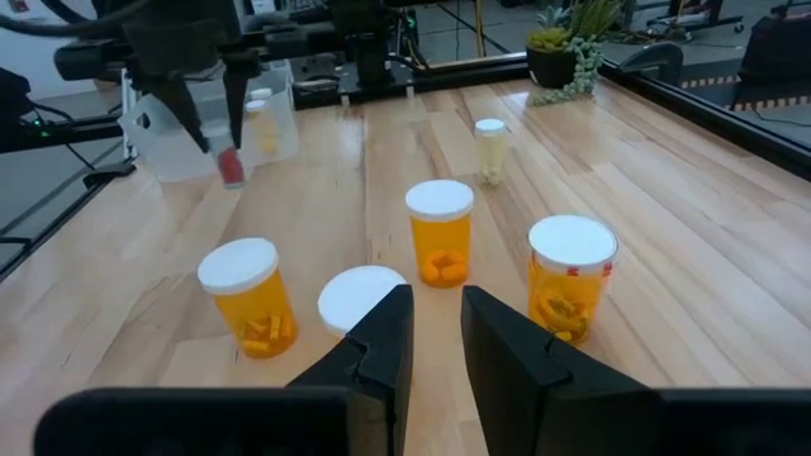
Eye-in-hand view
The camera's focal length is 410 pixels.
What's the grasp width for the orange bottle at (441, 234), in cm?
3.9 cm
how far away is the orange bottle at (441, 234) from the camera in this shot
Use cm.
27.1 cm
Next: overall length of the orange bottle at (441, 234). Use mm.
77 mm
